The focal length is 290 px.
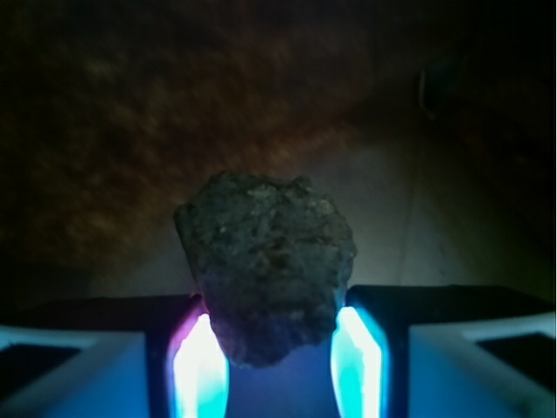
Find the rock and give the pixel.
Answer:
(266,261)

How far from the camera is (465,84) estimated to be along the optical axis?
8.0 centimetres

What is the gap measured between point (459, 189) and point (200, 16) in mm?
92

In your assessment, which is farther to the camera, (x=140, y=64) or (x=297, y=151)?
(x=297, y=151)

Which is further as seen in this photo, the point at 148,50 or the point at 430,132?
the point at 430,132

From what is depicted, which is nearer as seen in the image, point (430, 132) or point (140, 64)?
point (140, 64)

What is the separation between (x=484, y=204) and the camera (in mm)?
90

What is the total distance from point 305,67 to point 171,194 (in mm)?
57

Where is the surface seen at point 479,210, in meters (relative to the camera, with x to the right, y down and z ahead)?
(0.071, -0.001, 0.090)

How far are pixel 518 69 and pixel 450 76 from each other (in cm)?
1.9

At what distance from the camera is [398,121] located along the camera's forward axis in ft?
0.33

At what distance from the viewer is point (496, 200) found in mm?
90

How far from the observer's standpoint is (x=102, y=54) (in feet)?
0.20

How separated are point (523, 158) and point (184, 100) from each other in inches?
3.97

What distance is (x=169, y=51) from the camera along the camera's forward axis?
6.6 centimetres

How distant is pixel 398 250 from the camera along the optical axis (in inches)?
3.61

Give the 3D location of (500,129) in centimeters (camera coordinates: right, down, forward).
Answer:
(7.1, -2.5, 8.1)

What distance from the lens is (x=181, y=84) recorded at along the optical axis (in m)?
0.07
